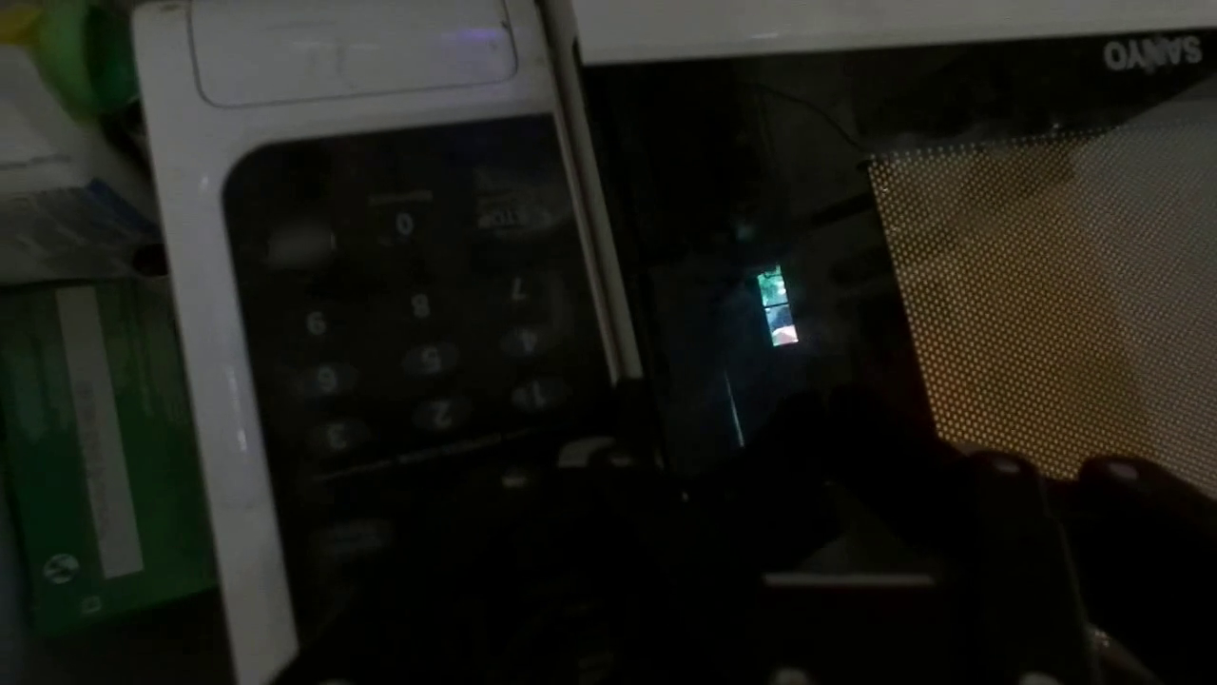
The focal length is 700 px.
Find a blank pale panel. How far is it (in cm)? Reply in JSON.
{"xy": [351, 52], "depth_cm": 16.8}
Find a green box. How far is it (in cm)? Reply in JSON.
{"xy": [125, 477], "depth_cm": 28.8}
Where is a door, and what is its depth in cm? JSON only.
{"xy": [724, 189], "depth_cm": 17.5}
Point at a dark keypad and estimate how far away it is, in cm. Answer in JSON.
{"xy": [409, 277], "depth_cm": 16.3}
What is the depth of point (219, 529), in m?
0.146
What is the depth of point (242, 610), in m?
0.145
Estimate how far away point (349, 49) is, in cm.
16.8
